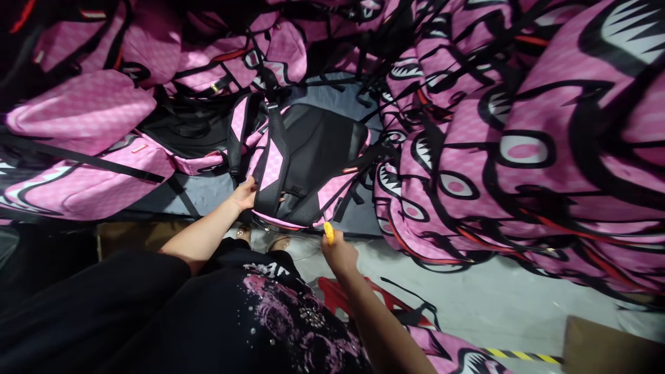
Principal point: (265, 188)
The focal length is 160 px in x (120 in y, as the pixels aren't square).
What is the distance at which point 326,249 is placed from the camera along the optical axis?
413mm

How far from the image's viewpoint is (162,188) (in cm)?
61.1

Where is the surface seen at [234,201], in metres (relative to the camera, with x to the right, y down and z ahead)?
(-0.083, 0.047, 0.435)

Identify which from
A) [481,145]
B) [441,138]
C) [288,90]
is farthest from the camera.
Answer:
[288,90]

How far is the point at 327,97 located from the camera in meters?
0.737

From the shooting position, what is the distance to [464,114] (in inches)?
15.78

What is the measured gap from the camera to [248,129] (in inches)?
22.76

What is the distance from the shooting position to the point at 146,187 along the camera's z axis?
0.497 m

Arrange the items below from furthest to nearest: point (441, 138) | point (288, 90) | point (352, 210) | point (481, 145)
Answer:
point (288, 90) → point (352, 210) → point (441, 138) → point (481, 145)

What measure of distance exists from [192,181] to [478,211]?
2.595 ft

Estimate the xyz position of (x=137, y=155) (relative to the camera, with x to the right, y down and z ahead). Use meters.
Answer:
(-0.329, -0.109, 0.418)

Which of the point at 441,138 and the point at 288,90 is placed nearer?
the point at 441,138

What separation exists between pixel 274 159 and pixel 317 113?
24.3 centimetres

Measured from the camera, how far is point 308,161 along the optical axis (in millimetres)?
476

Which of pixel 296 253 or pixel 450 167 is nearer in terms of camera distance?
pixel 450 167

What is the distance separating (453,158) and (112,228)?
1.069 metres

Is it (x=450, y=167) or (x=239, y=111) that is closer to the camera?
(x=450, y=167)

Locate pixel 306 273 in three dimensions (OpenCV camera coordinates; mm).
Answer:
(287, 819, 1184)

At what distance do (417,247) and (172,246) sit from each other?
25.13 inches

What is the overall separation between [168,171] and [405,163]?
0.737 m

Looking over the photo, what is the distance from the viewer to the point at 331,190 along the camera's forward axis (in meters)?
0.465

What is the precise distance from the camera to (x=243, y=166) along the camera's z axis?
59.1 cm

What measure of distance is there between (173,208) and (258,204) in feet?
1.116
